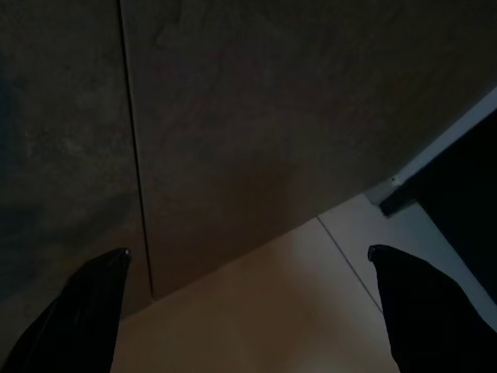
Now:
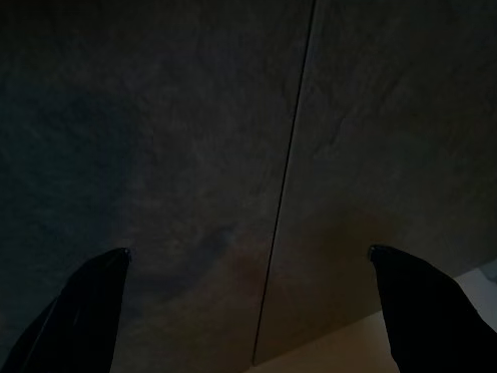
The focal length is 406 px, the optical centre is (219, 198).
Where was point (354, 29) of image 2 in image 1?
out of view
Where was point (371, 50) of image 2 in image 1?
out of view
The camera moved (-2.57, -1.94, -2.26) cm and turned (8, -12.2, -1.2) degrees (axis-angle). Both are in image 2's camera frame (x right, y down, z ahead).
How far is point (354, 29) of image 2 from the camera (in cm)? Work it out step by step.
In image 1: out of view, so can't triangulate
Depth ≈ 15.0 cm
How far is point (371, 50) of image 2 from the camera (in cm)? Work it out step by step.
In image 1: out of view, so can't triangulate
Depth ≈ 16.3 cm
